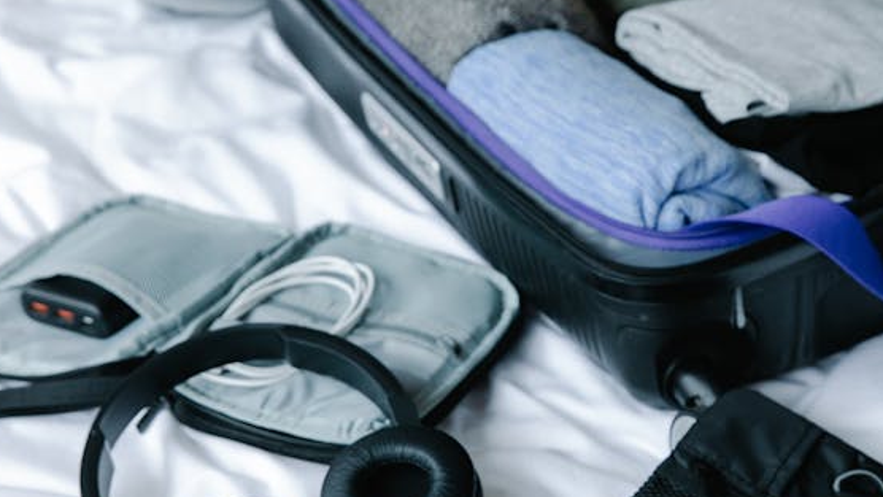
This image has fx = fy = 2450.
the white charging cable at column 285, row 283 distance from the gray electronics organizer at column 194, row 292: 0.05 metres
